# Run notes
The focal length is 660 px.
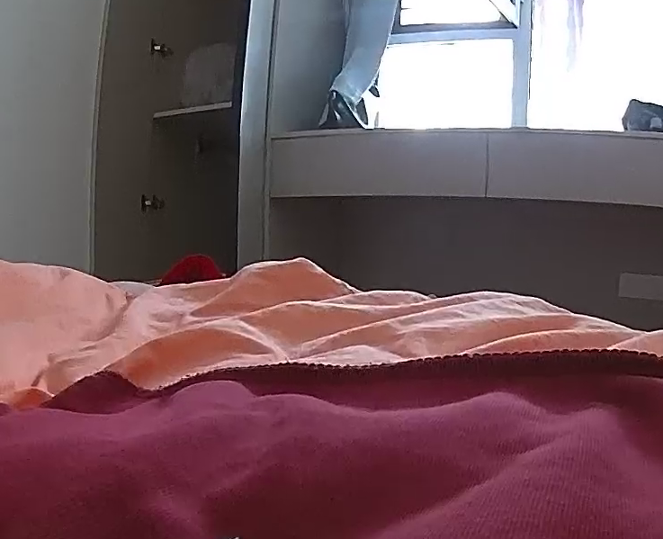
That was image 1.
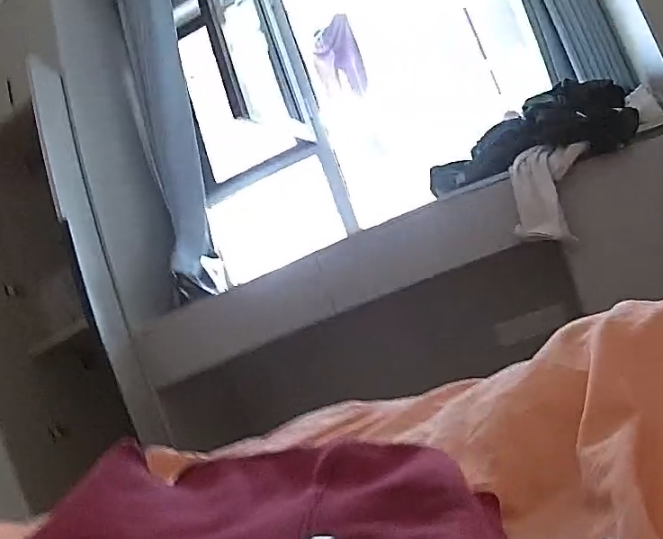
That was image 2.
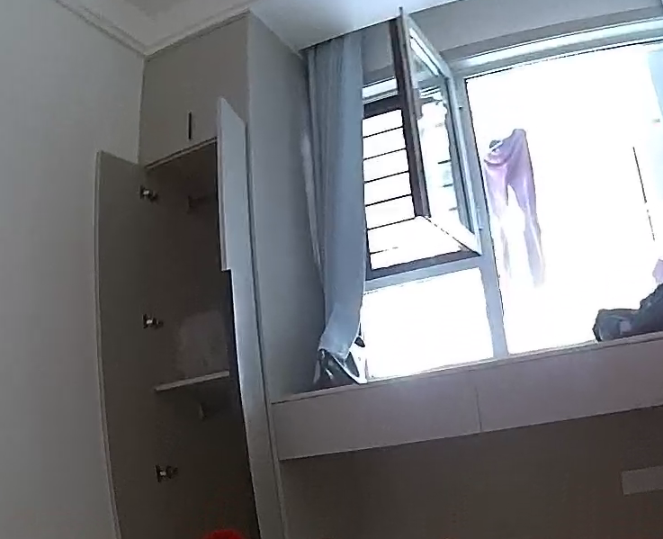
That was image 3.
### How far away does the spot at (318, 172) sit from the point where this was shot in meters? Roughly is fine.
around 2.8 metres

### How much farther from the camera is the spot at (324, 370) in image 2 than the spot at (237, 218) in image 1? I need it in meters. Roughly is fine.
0.5 metres

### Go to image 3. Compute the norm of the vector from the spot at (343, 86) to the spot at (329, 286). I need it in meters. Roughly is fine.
around 0.9 metres

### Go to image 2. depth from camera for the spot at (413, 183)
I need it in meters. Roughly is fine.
around 2.7 metres

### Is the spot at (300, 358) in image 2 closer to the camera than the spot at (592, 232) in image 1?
no

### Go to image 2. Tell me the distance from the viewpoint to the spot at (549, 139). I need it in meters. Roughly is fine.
around 1.7 metres

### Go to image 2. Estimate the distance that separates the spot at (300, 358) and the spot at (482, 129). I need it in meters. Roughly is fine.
around 1.2 metres

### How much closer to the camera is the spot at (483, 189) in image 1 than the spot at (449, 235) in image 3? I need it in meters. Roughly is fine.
0.5 metres

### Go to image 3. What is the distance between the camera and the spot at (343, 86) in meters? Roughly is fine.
around 2.8 metres

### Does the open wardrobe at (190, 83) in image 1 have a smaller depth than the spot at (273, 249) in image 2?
yes

